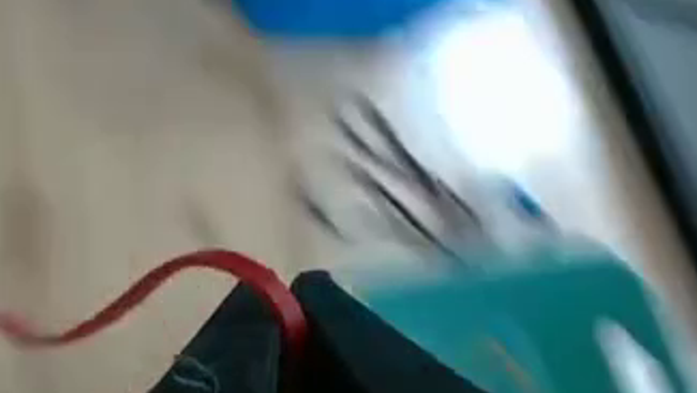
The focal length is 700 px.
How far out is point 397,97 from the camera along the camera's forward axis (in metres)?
0.347

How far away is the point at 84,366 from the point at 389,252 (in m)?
0.138

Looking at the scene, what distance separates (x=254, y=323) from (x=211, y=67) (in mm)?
226

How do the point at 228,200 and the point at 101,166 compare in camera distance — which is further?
the point at 228,200

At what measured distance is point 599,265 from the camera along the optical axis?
28.5 cm

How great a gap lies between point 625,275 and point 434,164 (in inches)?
3.78

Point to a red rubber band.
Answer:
[108,312]

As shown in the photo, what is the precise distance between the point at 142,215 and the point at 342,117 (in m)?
0.111

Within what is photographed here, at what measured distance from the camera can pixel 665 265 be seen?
40.2 cm

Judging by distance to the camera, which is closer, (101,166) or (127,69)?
(101,166)

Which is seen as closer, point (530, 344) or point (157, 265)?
point (157, 265)

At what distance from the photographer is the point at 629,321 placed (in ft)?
0.952

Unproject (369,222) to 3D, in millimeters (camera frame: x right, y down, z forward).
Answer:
(8, 11, 306)

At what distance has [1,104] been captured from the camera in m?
0.235

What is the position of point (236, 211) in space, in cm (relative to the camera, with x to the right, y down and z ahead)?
(-4.5, 0.6, 27.2)

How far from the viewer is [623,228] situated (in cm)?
39.6

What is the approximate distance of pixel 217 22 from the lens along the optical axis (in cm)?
30.6

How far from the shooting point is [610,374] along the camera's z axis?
29.6cm
